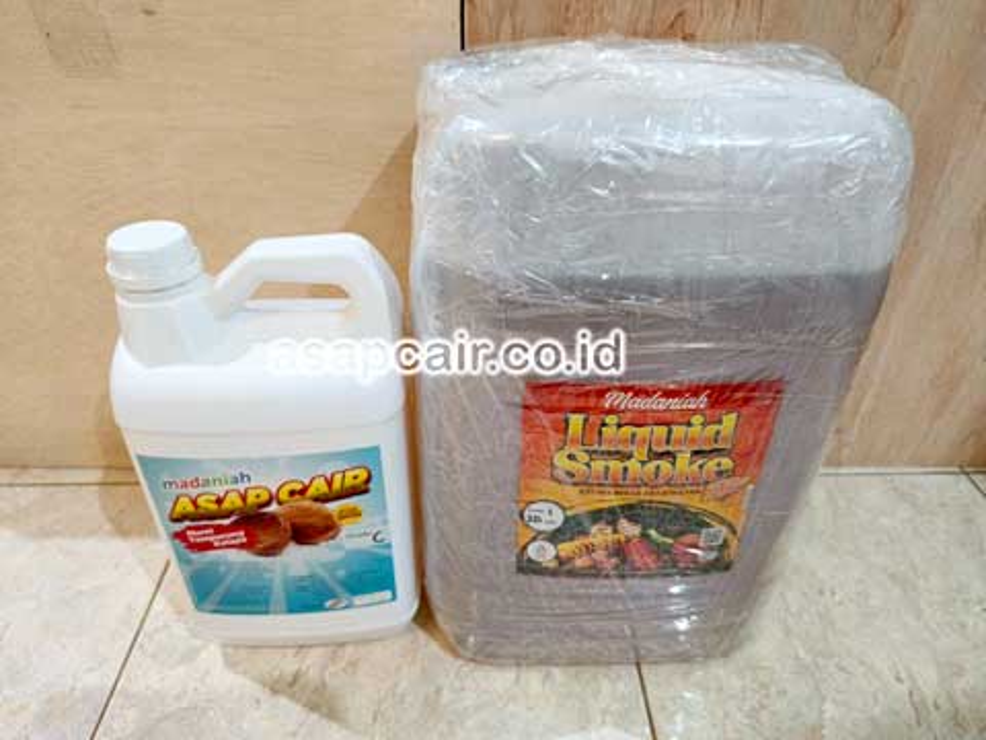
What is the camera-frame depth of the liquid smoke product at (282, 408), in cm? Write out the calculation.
Opposite edges: (261, 240), (261, 644)
Real size parallel to the image plane ≈ 30.1 cm
Size in the image = 644 − 240 = 404 px
Focal length ≈ 660 px
Depth = focal length × real size / size in the image = 660 × 30.1 / 404 = 49.2 cm
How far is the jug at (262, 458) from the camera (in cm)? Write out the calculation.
Opposite edges: (262, 239), (262, 644)
Real size parallel to the image plane ≈ 30.1 cm
Size in the image = 644 − 239 = 405 px
Depth = focal length × real size / size in the image = 660 × 30.1 / 405 = 49.1 cm
